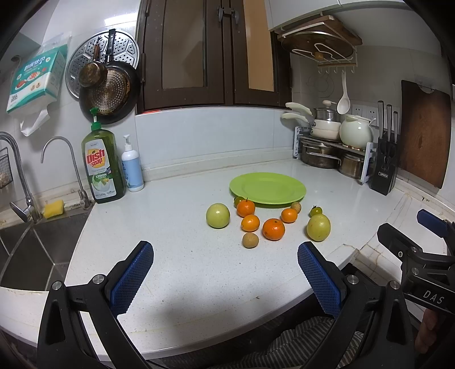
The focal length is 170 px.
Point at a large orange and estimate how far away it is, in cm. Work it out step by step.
Pixel: (273, 228)
Opposite edges: (272, 240), (275, 218)
Size in pixels = √((275 − 272)² + (240 − 218)²) = 22 px
Physical size ≈ 3.9 cm
Distance from the camera = focal length × physical size ÷ size in pixels = 170 × 3.9 ÷ 22 = 30.1 cm
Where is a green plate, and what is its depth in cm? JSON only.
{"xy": [270, 188], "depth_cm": 49.9}
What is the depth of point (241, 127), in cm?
68.3
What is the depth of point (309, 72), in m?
0.66
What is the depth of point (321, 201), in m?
0.43
